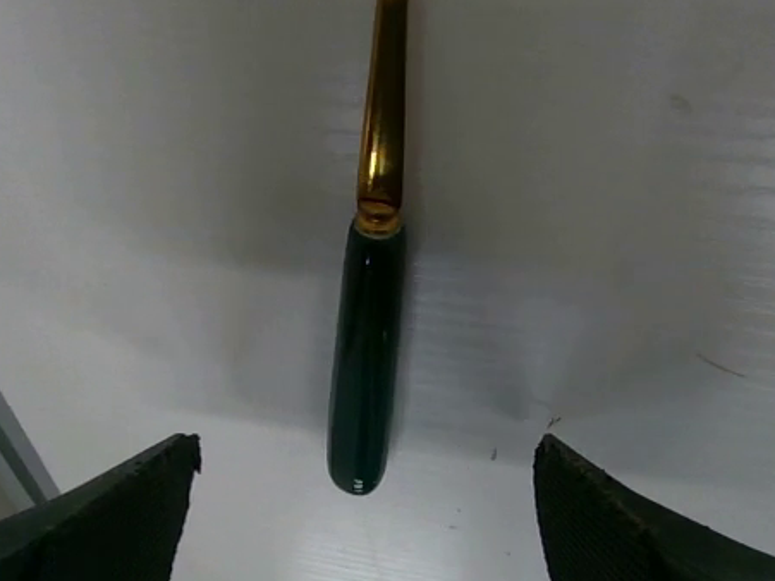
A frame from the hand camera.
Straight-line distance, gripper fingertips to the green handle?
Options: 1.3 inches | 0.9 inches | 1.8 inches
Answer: 1.3 inches
